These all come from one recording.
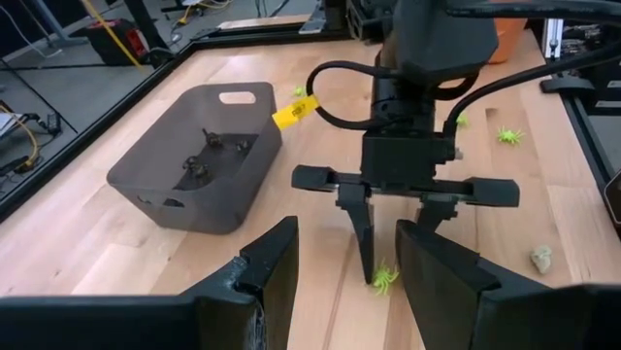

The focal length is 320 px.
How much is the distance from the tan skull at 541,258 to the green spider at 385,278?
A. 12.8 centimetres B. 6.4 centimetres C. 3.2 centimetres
A
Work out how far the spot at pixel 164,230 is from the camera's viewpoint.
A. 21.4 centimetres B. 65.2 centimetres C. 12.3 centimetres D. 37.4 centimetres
D
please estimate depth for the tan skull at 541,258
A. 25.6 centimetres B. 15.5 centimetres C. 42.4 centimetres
A
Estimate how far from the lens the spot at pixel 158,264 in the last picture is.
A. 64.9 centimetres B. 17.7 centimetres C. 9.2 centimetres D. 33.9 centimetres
D
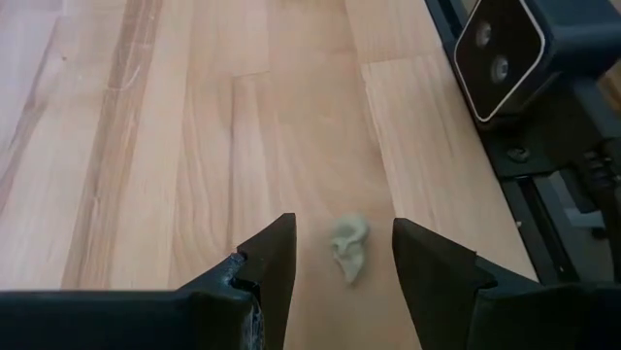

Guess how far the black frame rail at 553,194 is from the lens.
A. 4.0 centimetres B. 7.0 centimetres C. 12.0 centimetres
C
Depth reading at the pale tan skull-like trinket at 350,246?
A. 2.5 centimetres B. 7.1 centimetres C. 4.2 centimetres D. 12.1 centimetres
D
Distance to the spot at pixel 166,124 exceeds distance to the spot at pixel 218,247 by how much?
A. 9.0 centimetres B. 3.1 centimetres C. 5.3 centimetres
B
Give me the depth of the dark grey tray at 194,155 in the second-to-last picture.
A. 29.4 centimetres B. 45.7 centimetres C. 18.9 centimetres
B
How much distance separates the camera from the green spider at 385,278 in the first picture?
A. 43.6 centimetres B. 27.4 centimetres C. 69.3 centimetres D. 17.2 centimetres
B
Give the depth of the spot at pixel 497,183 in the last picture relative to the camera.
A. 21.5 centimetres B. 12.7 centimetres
B
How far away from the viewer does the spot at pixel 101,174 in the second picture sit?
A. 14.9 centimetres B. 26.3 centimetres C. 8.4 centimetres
A
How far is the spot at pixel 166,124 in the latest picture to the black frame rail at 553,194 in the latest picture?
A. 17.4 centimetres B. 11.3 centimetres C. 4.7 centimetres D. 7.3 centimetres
A
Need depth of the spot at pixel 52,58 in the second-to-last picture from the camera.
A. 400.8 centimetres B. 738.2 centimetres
A
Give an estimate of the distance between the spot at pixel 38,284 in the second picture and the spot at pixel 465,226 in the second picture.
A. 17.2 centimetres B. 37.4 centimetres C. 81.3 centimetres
A
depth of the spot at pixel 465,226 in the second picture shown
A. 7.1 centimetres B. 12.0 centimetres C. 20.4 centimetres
B
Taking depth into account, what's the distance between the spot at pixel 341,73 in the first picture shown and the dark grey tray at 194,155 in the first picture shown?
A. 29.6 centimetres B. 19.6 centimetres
A
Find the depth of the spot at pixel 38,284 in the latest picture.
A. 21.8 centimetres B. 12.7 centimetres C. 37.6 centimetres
B
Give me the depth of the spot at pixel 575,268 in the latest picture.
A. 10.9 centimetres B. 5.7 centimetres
A
